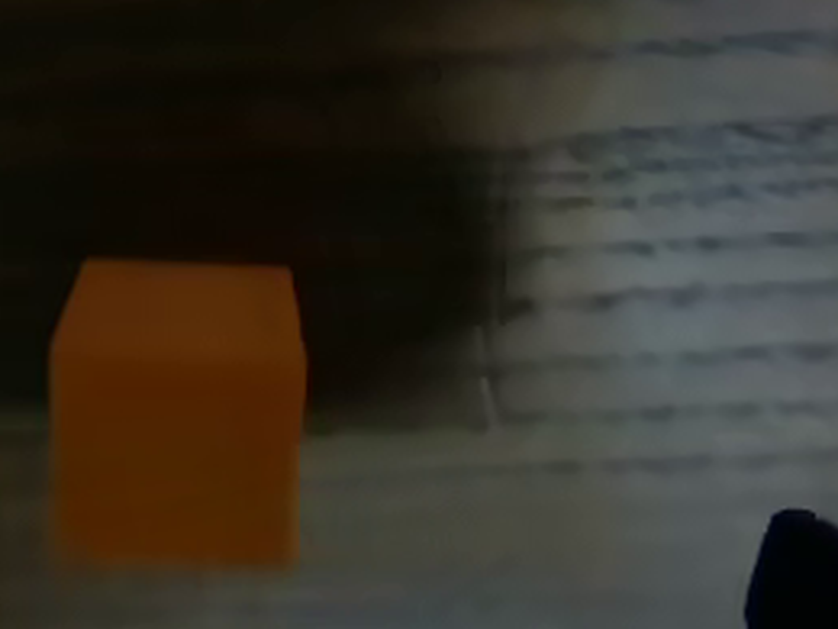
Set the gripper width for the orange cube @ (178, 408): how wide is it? Looks like 2.5 centimetres.
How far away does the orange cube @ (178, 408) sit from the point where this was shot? I'd estimate 10.3 centimetres.
